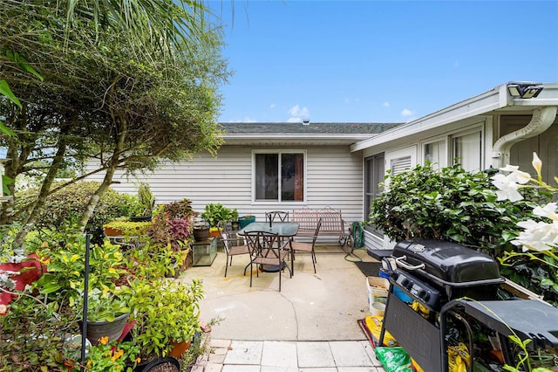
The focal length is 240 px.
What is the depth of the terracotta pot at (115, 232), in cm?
423.0
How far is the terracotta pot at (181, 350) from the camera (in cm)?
185.0
